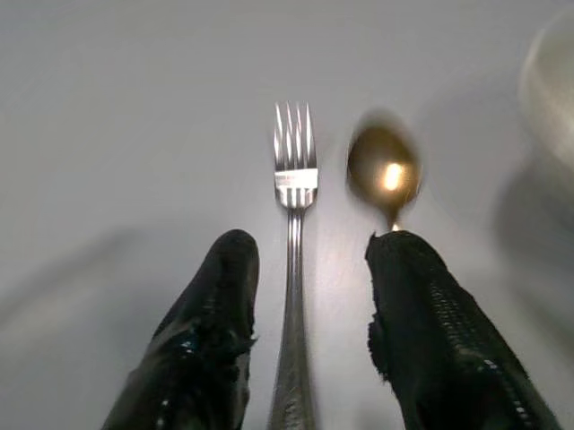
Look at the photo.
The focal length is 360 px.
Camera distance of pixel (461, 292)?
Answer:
6.8 centimeters
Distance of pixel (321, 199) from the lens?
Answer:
19.4 centimeters
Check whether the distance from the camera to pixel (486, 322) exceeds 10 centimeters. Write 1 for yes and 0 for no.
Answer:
0
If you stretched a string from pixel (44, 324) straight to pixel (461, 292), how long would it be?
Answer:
18.8 centimeters
